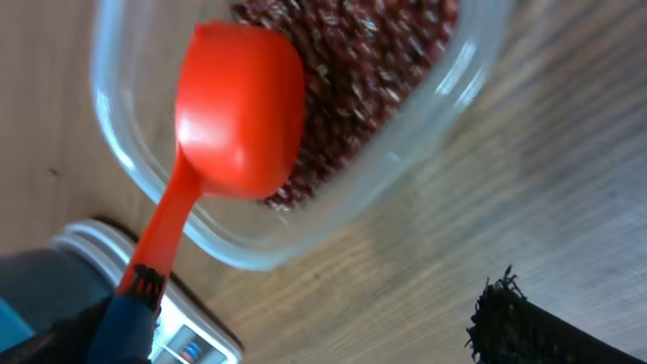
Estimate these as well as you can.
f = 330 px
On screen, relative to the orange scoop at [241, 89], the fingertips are lower.
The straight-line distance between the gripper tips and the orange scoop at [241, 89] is 7.4 cm.
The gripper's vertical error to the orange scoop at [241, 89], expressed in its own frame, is 5.3 cm up.
